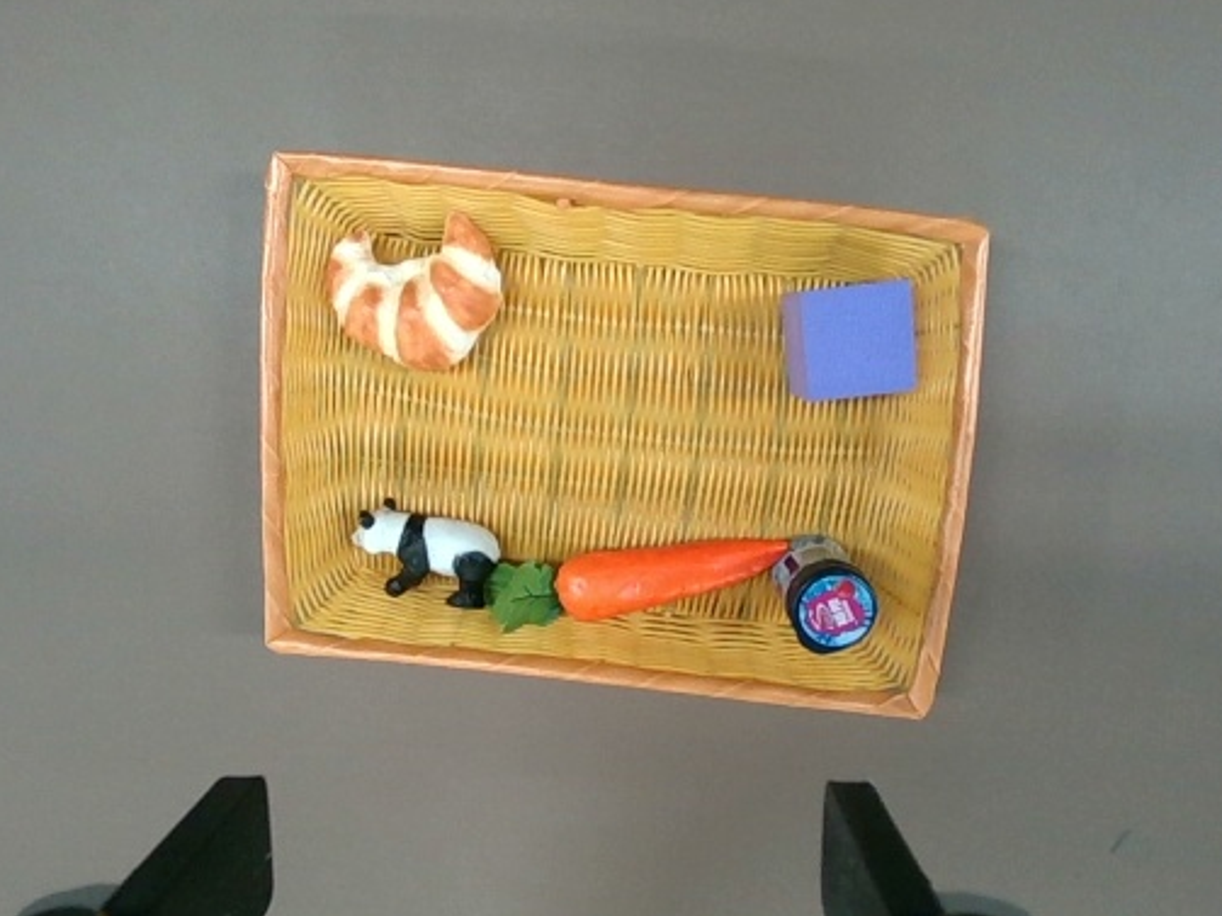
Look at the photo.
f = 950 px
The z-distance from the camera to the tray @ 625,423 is 23.1in.
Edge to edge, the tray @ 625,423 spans 10.9in.
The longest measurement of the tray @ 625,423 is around 15.6in.
